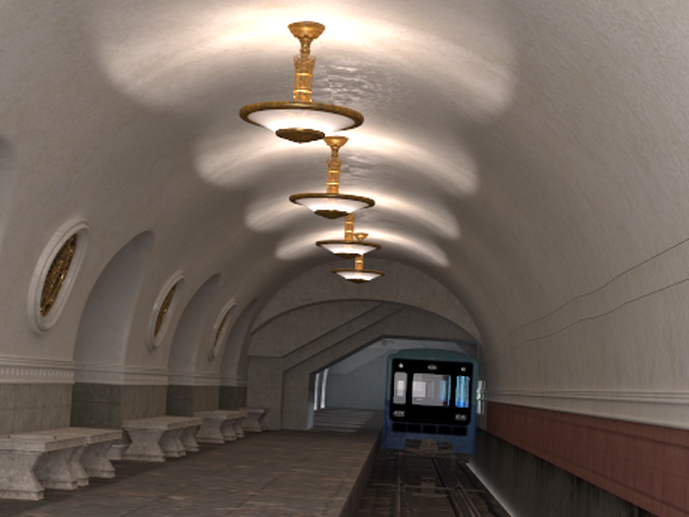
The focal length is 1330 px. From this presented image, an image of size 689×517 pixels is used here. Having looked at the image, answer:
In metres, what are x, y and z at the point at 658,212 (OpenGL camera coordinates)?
(2.12, 0.31, -9.12)

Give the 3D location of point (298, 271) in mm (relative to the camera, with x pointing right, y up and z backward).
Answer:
(-1011, -298, -29184)

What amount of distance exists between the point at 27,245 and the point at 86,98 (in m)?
1.86

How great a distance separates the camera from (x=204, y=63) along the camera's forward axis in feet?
37.6

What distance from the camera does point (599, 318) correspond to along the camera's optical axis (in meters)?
12.8

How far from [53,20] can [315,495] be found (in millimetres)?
6339

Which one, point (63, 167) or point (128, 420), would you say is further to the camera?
point (128, 420)

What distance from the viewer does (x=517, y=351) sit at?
72.2ft

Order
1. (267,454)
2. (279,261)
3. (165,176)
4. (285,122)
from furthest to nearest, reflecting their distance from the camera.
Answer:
1. (279,261)
2. (267,454)
3. (165,176)
4. (285,122)

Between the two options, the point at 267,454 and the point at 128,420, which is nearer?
the point at 128,420

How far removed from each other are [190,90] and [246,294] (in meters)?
14.2

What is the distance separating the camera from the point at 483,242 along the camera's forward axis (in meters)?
19.0

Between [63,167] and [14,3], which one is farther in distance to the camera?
[63,167]

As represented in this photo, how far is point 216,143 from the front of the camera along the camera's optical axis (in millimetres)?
14480

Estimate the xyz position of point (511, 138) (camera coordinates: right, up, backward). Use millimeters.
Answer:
(1495, 1075, -12024)

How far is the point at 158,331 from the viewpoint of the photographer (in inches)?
757

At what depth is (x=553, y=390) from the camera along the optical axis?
17071 mm

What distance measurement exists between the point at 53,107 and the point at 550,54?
3911mm

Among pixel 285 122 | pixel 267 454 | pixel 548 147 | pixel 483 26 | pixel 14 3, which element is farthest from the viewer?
pixel 267 454

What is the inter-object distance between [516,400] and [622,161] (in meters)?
13.7

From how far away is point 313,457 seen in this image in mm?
20344

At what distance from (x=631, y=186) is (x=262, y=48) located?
3.55m

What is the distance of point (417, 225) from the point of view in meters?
22.1
